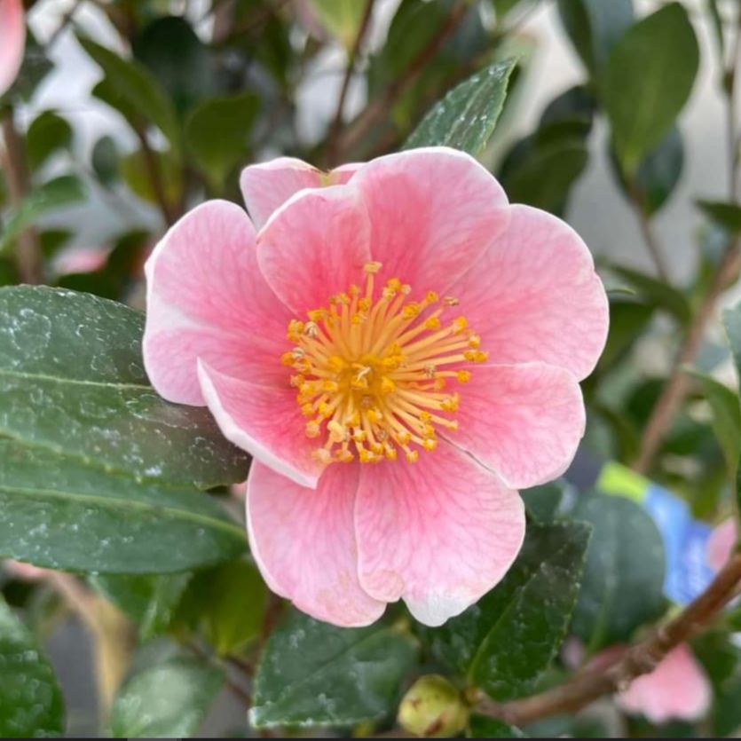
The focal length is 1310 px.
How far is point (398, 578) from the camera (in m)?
0.194
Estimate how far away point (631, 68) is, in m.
0.312
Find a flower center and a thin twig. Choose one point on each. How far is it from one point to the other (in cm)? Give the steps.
Flower center: at (380, 371), depth: about 21.9 cm
Thin twig: at (155, 176), depth: about 30.3 cm
Difference across the image: about 6.8 cm
Depth difference = 30.3 - 21.9 = 8.4 cm
Distance = sqrt(difference across the image^2 + depth difference^2) = sqrt(6.8^2 + 8.4^2) = 10.8 cm
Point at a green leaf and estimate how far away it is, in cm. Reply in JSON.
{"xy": [519, 615], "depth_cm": 22.1}
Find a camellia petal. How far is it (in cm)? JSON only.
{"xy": [209, 305], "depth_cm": 18.9}
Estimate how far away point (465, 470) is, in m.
0.203
